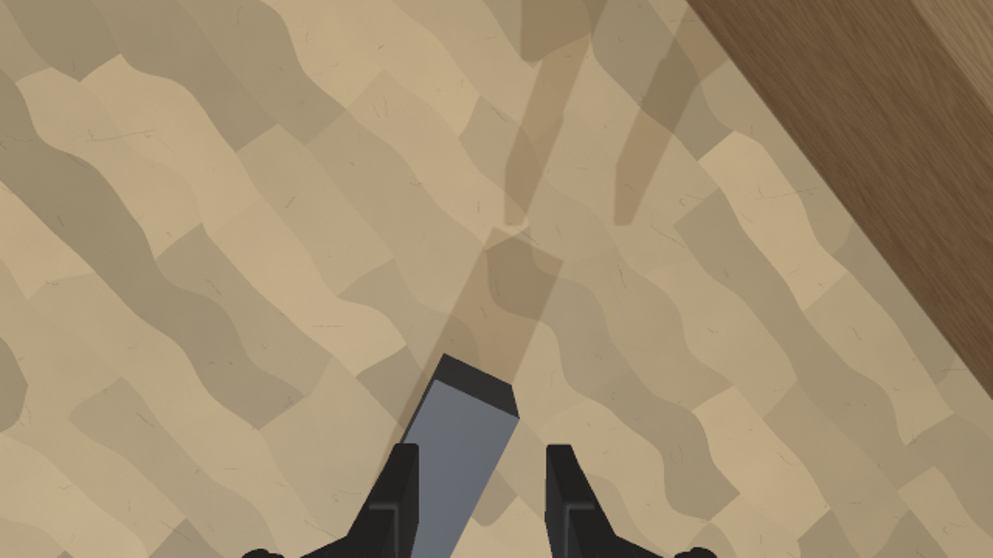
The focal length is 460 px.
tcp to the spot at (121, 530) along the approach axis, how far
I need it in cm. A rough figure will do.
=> 6cm.
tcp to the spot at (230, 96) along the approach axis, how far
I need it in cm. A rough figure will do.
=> 6cm.
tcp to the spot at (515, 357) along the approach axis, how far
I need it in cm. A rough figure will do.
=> 6cm.
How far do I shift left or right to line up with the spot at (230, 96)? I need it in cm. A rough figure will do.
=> Left by 10cm.
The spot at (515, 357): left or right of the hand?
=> Right.
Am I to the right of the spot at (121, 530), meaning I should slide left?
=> Yes.
